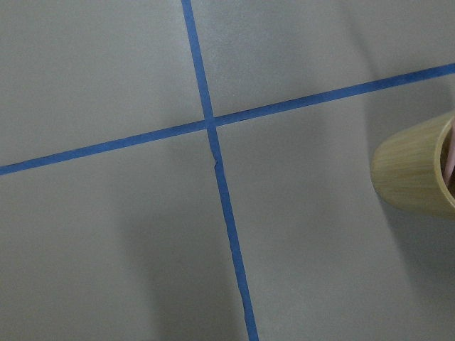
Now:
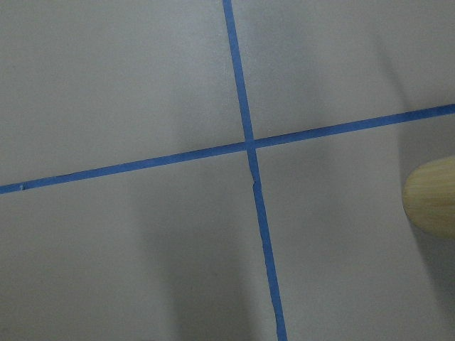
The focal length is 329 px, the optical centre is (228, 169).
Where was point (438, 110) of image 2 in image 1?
[406, 78]
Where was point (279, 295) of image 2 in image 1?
[245, 280]
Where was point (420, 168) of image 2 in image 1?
[387, 139]
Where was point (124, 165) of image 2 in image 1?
[78, 150]
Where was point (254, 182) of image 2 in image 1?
[216, 162]
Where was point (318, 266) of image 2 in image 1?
[285, 247]
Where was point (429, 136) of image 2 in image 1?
[397, 106]
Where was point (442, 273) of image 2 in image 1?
[413, 248]
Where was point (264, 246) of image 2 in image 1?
[228, 229]
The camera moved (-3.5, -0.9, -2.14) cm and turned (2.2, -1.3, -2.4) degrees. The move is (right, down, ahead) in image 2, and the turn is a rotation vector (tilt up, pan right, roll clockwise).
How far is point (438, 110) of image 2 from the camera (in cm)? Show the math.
Same point in image 1: (406, 78)
Lens distortion: small
Without the rotation = (406, 78) rotated by (-2.2, 1.3, 2.4) degrees = (417, 98)
Parallax in x = 417 − 438 = -21 px
Pixels from centre = 417 − 228 = 189 px
Depth = (focal length × move right − pixels from centre × move ahead) / parallax = (329 × (-3.5) − 189 × (-2.14)) / (-21) = (-1151.5 − (-404.46)) / (-21) = -747.04 / (-21) = 35.6 cm
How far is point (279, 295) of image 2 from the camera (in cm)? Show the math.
Same point in image 1: (245, 280)
Lens distortion: small
Without the rotation = (245, 280) rotated by (-2.2, 1.3, 2.4) degrees = (248, 295)
Parallax in x = 248 − 279 = -31 px
Pixels from centre = 248 − 228 = 20 px
Depth = (focal length × move right − pixels from centre × move ahead) / parallax = (329 × (-3.5) − 20 × (-2.14)) / (-31) = (-1151.5 − (-42.8)) / (-31) = -1108.7 / (-31) = 35.8 cm
